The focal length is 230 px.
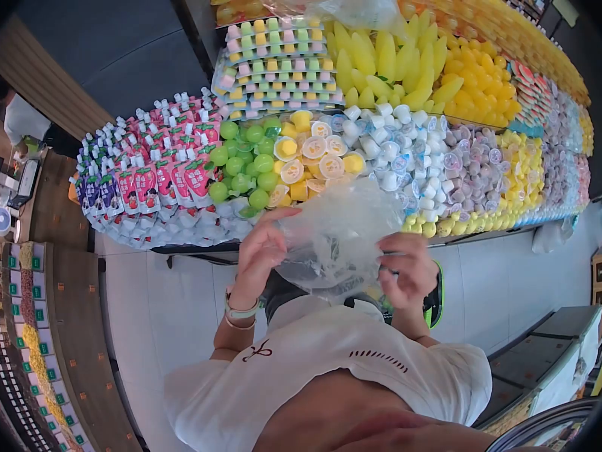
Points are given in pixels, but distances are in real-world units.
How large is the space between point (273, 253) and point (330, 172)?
291mm

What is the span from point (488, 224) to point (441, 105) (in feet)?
1.507

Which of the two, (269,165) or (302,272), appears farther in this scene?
(269,165)

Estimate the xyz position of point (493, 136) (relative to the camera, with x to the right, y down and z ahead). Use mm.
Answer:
(639, -290, 515)

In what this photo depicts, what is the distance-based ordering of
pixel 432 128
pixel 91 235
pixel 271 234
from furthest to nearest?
pixel 91 235 > pixel 432 128 > pixel 271 234

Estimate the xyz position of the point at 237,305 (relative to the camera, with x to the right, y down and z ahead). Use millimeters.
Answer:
(-93, 118, 320)

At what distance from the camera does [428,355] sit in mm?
230

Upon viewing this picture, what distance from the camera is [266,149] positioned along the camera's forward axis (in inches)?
20.35

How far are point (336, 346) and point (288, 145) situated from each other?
0.413 metres

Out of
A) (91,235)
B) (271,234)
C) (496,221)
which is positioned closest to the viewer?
(271,234)

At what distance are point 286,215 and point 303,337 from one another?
17.0 cm

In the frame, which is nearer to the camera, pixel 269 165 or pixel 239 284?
pixel 239 284

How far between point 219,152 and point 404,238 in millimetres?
426

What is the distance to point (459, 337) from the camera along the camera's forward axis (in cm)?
130.1

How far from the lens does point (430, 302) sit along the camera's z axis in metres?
0.544

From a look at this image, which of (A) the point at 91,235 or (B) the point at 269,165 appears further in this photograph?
(A) the point at 91,235

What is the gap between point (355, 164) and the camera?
498 millimetres

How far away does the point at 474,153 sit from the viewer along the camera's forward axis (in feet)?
1.691

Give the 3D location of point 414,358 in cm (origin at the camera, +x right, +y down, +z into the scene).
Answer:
(14.3, 16.7, 22.8)

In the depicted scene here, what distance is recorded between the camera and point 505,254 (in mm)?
1460

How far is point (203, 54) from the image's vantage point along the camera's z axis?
0.382 metres

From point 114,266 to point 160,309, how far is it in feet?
1.994

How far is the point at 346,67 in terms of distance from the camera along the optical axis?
40.8cm
